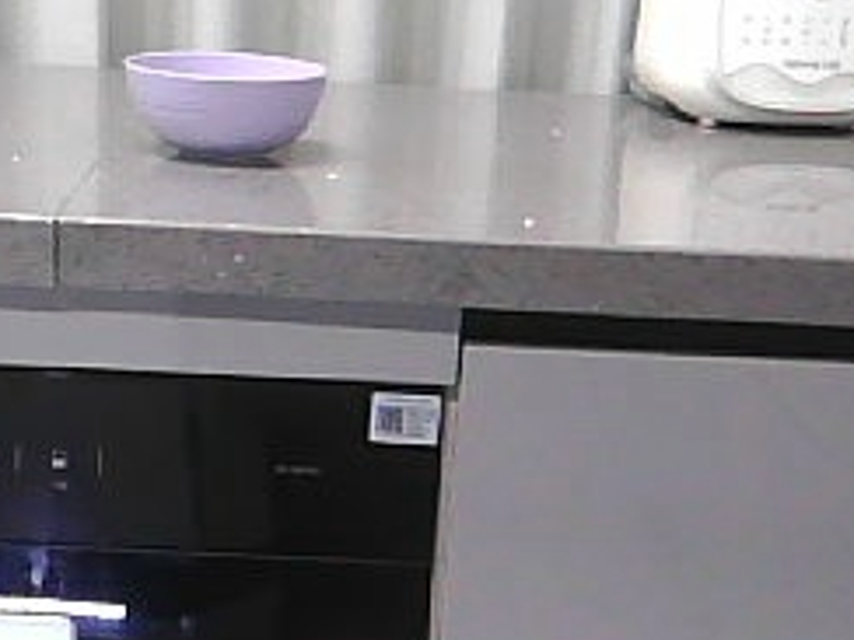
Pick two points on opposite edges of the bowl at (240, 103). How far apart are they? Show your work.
Physical size ≈ 11.7 cm
Opposite edges: (134, 103), (316, 103)
Size in pixels = 316 - 134 = 182 px
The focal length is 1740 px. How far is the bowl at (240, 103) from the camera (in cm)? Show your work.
Distance from the camera = focal length * physical size / size in pixels = 1740 * 11.7 / 182 = 111.9 cm
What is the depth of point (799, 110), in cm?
136.3
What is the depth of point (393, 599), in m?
1.053
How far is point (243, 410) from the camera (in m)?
1.010
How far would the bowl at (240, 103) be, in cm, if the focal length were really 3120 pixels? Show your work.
Distance from the camera = focal length * physical size / size in pixels = 3120 * 11.7 / 182 = 200.6 cm
